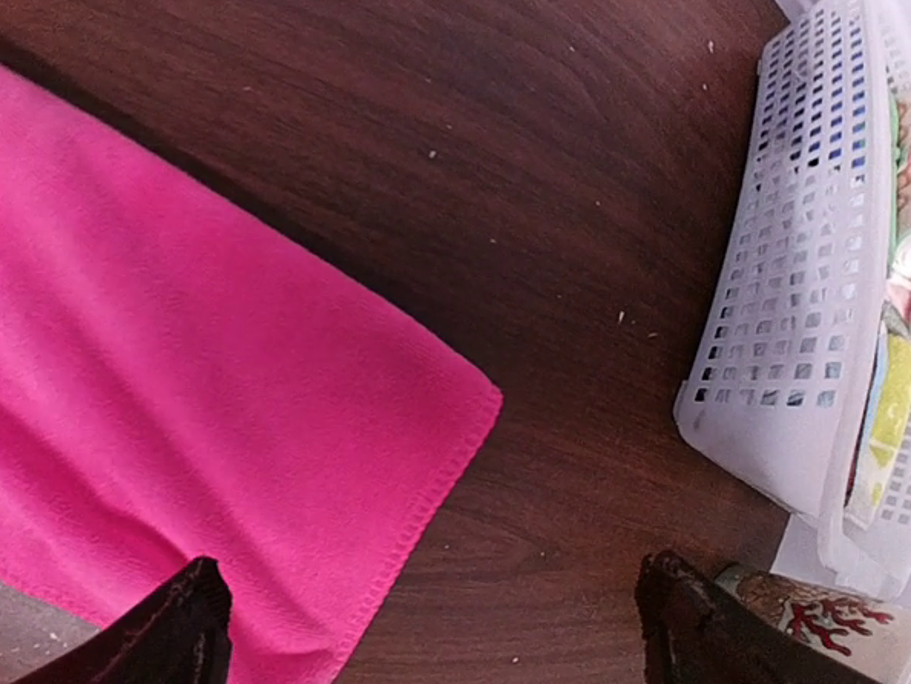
**Question:** Tell the distance of the fingers tips to the white basket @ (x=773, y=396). Measure in cm.
**Answer:** 15.1

**Question:** The gripper should point straight at the magenta towel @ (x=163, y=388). How far must it move in each in-plane direction? Measure in cm.
**Answer:** 7.7 left, 1.4 up

**Question:** distance camera the magenta towel
Measure in cm.
**Answer:** 13.3

